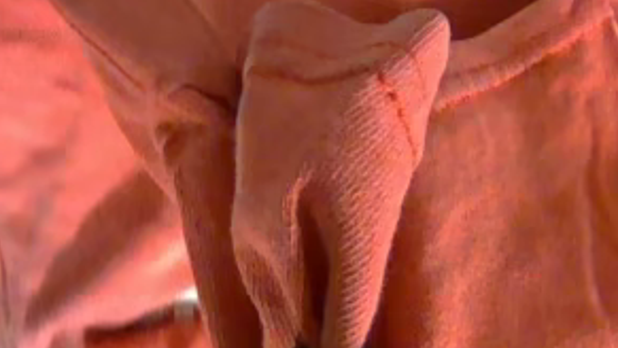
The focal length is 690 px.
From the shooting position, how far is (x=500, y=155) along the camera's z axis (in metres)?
0.20

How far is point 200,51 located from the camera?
179 millimetres

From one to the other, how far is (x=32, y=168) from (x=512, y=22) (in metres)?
0.15

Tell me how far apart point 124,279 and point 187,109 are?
74 millimetres

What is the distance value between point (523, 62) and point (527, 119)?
17 mm

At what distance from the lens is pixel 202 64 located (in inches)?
6.97

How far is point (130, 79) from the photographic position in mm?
176

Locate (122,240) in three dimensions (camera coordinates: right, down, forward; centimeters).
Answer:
(-5.8, 2.1, 22.1)

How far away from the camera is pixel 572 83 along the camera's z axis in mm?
206

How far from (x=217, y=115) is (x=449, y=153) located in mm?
66

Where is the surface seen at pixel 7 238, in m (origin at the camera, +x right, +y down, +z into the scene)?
(-0.095, 0.020, 0.223)

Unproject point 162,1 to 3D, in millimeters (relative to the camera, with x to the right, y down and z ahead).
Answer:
(-39, -46, 181)

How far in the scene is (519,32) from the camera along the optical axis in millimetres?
200

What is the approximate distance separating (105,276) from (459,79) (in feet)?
0.41

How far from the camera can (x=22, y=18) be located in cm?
19.9

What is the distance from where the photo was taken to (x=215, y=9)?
0.19 meters

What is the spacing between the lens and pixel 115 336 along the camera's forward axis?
22.9 centimetres
